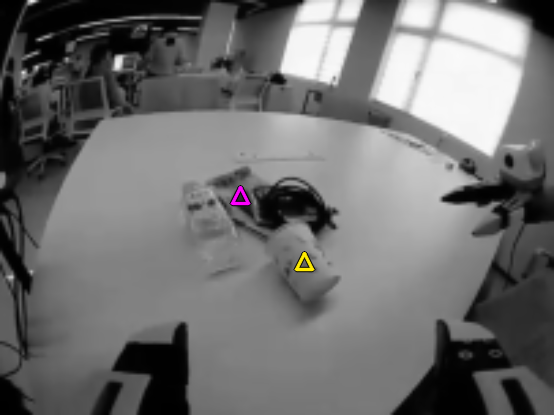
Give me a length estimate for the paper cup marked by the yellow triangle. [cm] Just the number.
9.7
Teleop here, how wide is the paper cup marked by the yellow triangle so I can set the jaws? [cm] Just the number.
5.8
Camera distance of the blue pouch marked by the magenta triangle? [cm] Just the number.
41.8
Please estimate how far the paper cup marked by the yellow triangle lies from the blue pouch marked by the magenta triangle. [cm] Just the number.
21.4
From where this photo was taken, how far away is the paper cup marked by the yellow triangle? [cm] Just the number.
26.6
